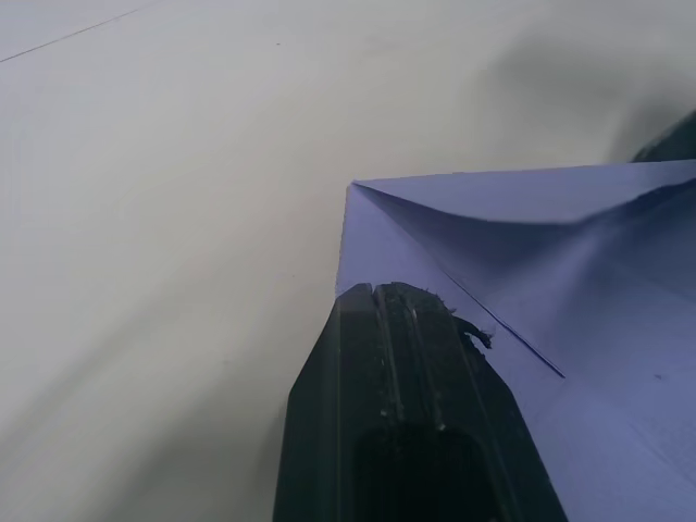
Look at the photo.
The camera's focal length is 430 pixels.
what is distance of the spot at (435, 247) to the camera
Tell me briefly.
0.112 meters from the camera.

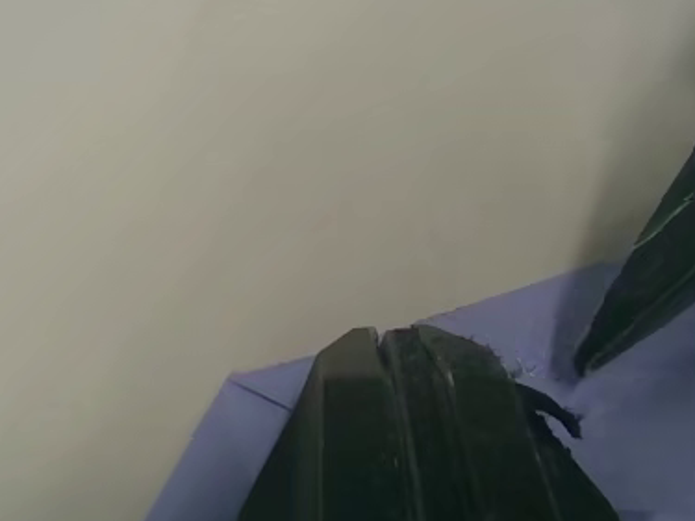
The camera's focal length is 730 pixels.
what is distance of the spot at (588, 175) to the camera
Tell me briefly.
0.124 meters from the camera.

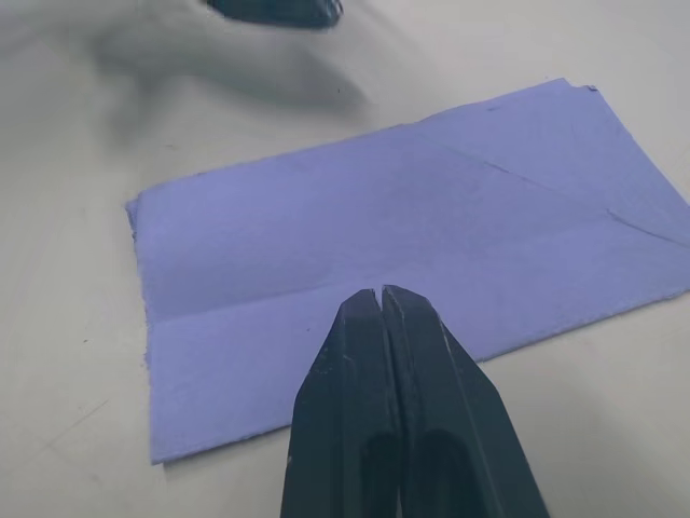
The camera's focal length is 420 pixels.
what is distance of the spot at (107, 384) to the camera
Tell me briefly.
0.104 meters from the camera.

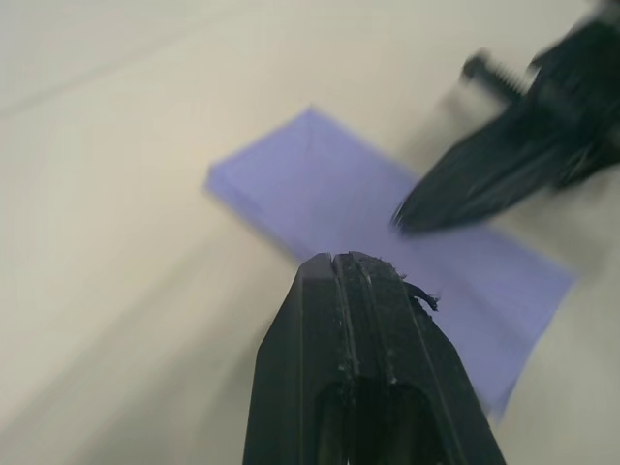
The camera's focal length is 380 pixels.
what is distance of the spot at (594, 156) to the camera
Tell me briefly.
0.145 meters from the camera.

